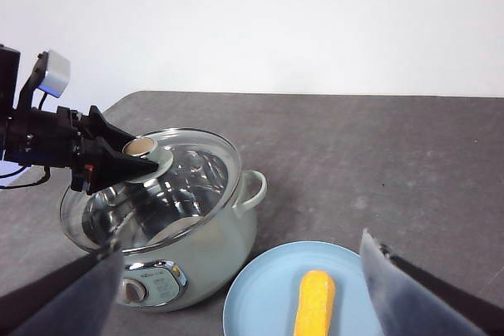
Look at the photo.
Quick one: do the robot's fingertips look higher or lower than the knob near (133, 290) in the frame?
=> In the frame, the robot's fingertips appear higher than the knob near (133, 290).
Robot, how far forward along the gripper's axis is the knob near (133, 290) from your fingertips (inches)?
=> Around 9.2 in forward.
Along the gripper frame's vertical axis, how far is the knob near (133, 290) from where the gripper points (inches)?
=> Move the gripper 7.8 in down.
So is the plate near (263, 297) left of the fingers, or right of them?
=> Right.
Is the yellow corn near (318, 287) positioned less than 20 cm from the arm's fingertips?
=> no
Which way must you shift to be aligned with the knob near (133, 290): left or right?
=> Hmm, left.
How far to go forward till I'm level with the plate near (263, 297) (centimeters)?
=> The plate near (263, 297): 27.6 cm.
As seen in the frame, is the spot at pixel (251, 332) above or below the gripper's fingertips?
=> The spot at pixel (251, 332) appears below the gripper's fingertips in the frame.
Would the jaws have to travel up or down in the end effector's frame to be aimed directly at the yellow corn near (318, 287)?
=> You'd move down.
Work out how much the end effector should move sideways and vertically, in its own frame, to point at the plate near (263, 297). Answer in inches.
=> It's 1.0 in right and 9.6 in down.
